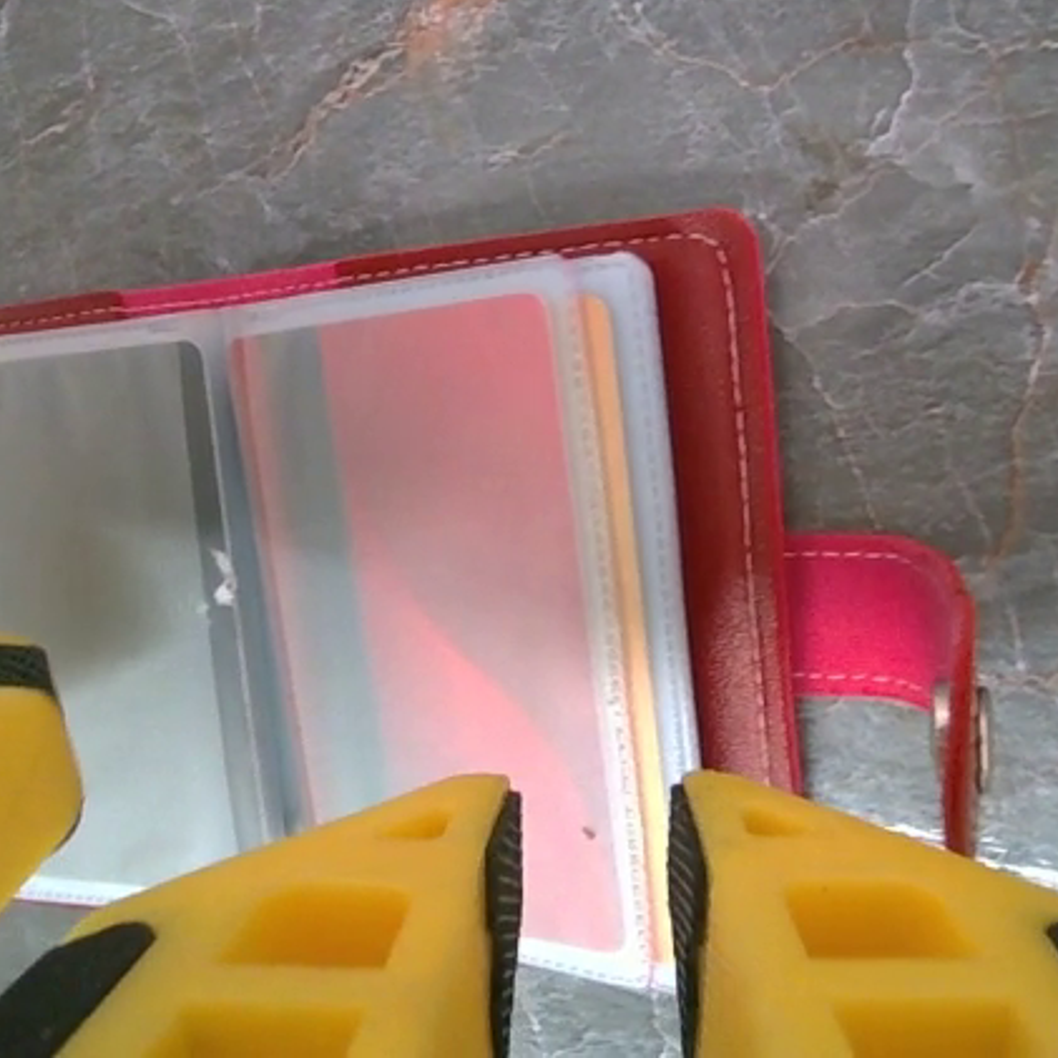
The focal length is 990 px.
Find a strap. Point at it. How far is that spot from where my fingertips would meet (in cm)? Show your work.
Where the fingertips would meet: pixel (597, 816), depth: about 9.3 cm
Strap: pixel (885, 619), depth: about 12.5 cm
Ahead = object depth - fingertip depth = 12.5 - 9.3 = 3.2 cm
Right of the fingertips: about 3.7 cm
Down from the fingertips: about -1.3 cm
Distance = sqrt(ahead^2 + right^2 + down^2) = sqrt(3.2^2 + 3.7^2 + (-1.3)^2) = 5.1 cm
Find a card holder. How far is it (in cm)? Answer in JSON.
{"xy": [730, 456], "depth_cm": 12.4}
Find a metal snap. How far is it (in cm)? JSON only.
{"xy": [981, 727], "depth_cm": 12.3}
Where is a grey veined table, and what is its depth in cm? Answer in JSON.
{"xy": [1039, 154], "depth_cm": 11.3}
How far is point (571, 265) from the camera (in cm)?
12.0
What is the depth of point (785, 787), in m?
0.129
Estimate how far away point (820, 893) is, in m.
0.070
